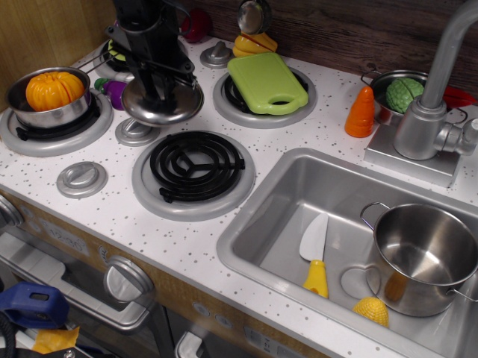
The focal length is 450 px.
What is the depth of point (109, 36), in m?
0.446
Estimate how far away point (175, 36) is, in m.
0.442
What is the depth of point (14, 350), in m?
0.255
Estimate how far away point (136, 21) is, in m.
0.389
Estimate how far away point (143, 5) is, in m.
0.371
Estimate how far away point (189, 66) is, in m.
0.428
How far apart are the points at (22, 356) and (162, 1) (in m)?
0.288
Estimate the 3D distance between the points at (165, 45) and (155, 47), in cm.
1.7
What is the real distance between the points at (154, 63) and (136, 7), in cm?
6.5
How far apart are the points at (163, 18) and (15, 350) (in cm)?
29.2
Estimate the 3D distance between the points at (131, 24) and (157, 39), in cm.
2.9
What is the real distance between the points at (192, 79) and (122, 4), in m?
0.095
